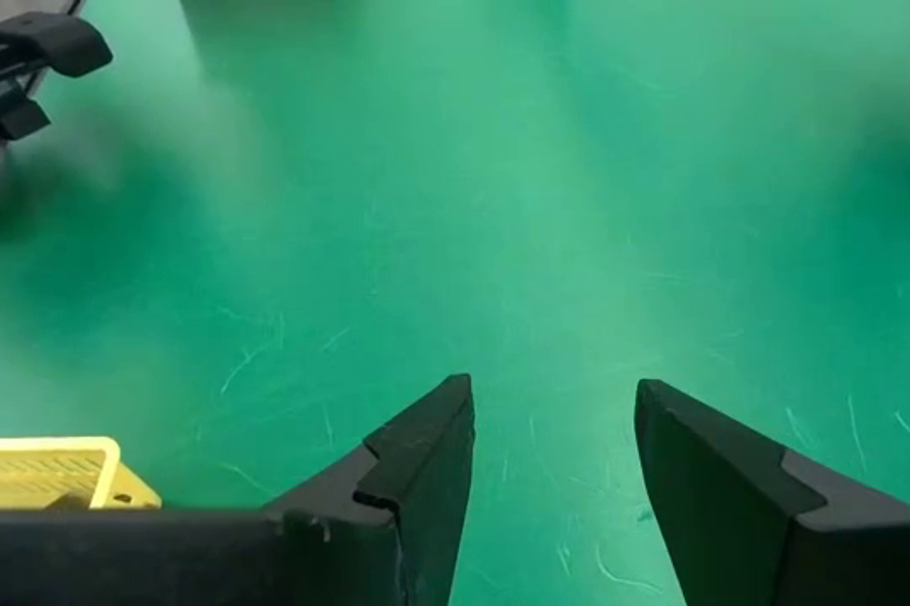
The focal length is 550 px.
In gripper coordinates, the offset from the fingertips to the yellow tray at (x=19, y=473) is 21.4 centimetres to the left, 8.9 centimetres down and 9.2 centimetres forward.
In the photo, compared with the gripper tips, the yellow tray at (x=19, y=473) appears lower.
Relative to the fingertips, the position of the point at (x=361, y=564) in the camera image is lower.
